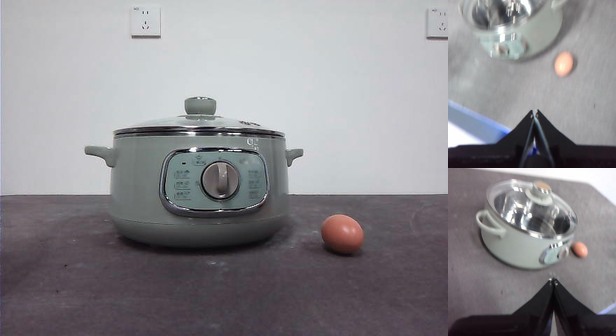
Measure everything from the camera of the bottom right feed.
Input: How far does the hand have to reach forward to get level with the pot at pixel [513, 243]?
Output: Something like 21.9 centimeters.
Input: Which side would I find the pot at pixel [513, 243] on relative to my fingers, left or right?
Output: Left, judging by the image.
